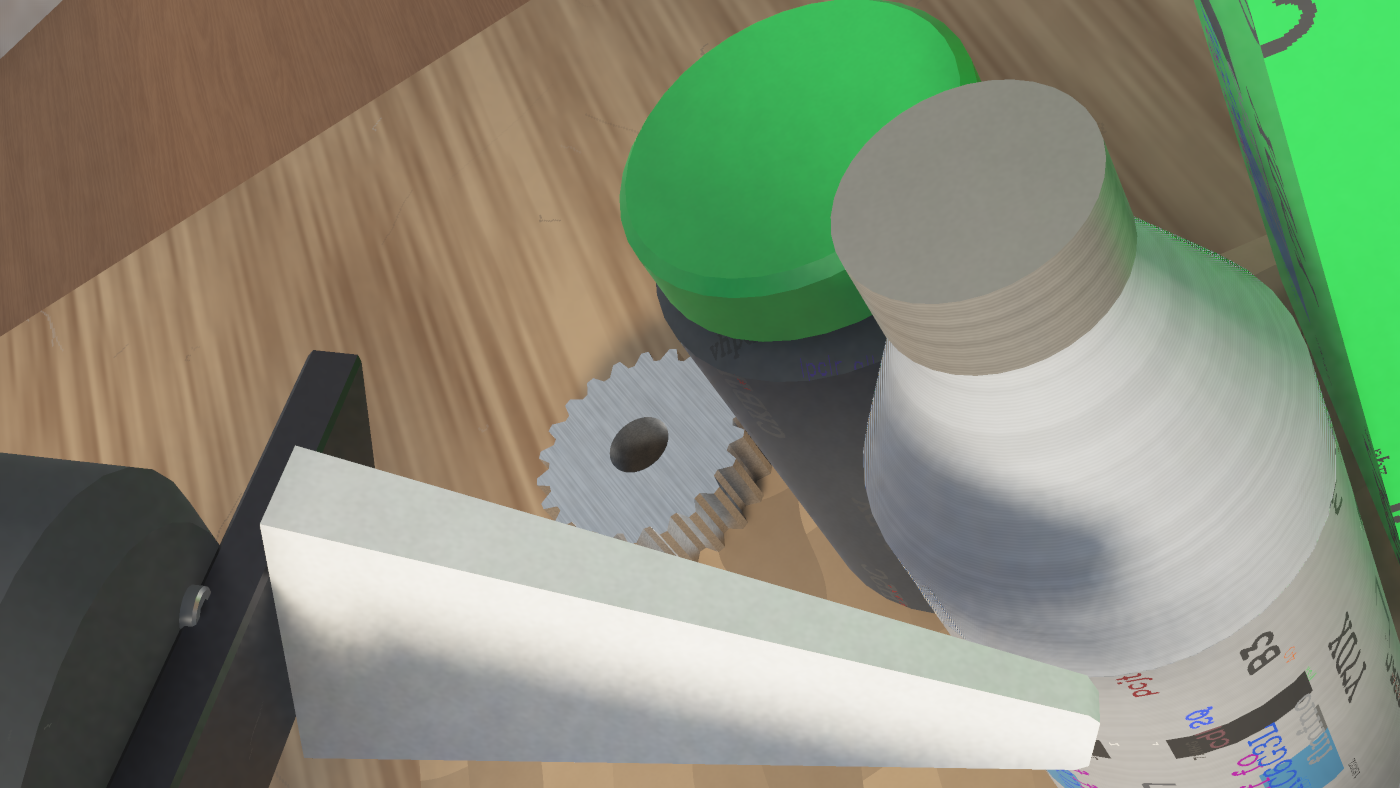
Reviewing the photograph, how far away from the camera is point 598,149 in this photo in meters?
0.45

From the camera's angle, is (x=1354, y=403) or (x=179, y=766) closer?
(x=179, y=766)

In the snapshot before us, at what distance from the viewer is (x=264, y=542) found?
0.17m

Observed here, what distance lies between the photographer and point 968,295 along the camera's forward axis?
181 mm

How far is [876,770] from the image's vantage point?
0.32 metres

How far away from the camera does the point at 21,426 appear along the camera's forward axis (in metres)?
0.49

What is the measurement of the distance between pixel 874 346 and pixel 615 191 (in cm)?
18.6

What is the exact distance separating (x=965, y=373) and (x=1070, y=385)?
1.2 centimetres

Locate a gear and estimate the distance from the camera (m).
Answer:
(632, 439), 0.378 m

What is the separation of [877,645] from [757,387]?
0.355 ft

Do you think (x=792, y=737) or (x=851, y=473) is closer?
(x=792, y=737)

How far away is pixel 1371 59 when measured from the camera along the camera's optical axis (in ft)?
0.65

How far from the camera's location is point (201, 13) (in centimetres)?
233.5

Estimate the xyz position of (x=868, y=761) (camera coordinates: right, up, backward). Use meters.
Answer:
(0.017, -0.036, -0.179)

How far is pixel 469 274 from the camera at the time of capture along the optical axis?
0.45 metres

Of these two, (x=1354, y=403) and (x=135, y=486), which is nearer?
(x=135, y=486)

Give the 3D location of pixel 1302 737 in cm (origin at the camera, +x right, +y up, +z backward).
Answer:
(7.9, -4.5, -23.7)

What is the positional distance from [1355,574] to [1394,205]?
0.155 feet
